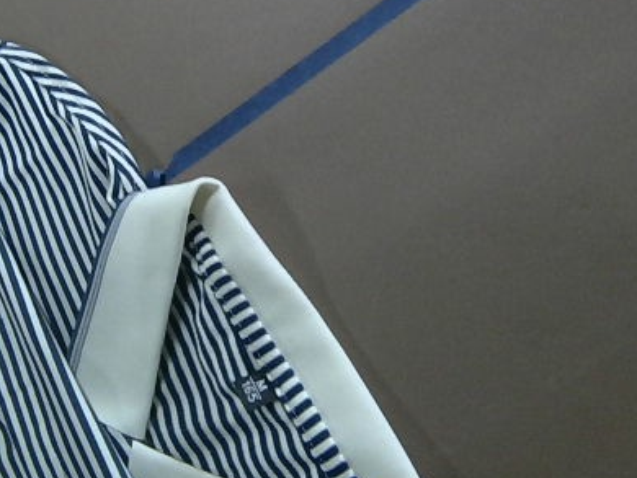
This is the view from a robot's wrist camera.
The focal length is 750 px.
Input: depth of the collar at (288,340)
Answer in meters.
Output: 0.309 m
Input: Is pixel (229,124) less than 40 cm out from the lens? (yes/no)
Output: Yes
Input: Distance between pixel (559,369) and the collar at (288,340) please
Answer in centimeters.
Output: 10.2 cm
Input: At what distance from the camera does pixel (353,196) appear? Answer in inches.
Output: 12.4 in
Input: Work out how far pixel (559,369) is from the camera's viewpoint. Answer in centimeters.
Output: 28.8 cm
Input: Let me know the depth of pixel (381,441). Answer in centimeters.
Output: 29.5 cm
